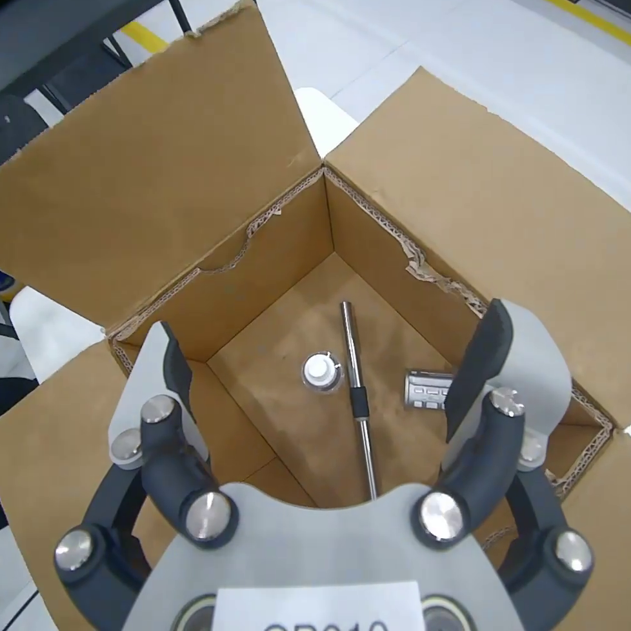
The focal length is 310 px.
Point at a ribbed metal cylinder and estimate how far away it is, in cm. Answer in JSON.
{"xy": [426, 390], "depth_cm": 31.6}
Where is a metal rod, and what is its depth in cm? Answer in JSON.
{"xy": [358, 395], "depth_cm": 34.5}
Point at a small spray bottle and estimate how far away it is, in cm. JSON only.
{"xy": [320, 371], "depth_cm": 32.8}
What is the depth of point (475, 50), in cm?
134.2
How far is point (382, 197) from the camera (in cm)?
26.2
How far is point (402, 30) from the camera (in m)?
1.391
